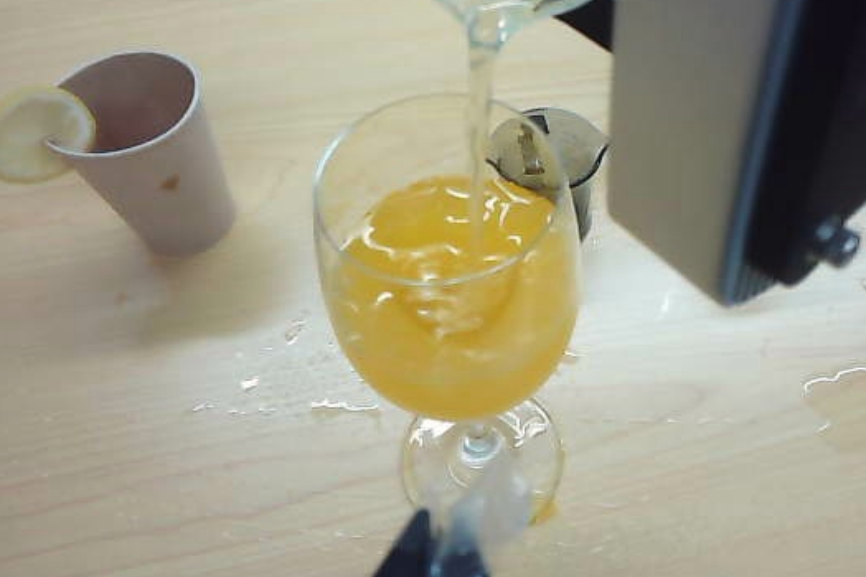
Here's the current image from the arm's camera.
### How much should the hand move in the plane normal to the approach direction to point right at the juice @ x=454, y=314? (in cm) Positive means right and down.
(-1, 4)

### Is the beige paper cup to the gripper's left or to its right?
left

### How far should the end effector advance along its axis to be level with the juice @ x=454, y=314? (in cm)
10

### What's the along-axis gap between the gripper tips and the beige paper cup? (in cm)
26

